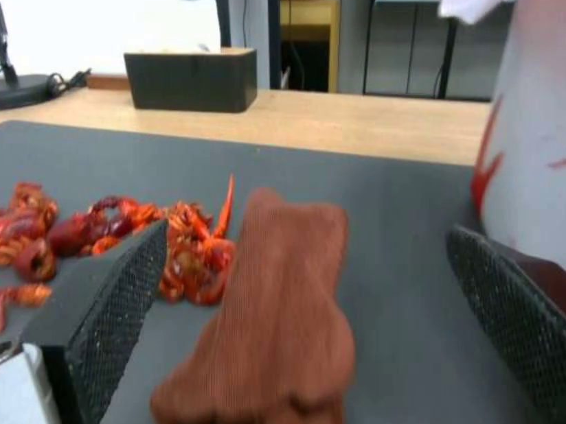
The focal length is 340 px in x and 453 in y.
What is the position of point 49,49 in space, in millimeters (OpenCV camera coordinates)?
(-617, -323, 872)

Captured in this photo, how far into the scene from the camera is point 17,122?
591 mm

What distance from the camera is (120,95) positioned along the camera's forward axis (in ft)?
2.37

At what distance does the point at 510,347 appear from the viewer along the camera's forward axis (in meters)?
0.09

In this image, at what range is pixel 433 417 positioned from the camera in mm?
184

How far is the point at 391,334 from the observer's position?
228 mm

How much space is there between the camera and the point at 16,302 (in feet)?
0.82

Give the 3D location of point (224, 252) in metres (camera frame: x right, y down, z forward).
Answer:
(-0.047, 0.024, 0.269)

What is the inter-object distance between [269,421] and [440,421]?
10.1cm

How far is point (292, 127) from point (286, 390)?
1.425 ft

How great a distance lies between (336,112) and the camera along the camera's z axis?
0.61m

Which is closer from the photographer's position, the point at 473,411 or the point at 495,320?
the point at 495,320

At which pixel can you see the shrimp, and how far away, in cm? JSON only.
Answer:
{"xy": [84, 232], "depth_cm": 28.5}

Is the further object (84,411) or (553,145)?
(553,145)

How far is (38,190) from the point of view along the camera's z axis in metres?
0.35

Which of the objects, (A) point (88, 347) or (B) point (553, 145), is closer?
(A) point (88, 347)

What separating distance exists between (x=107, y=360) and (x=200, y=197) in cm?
29.8

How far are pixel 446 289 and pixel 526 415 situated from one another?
84 millimetres

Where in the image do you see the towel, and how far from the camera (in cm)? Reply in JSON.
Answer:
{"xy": [283, 310], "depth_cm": 16.2}
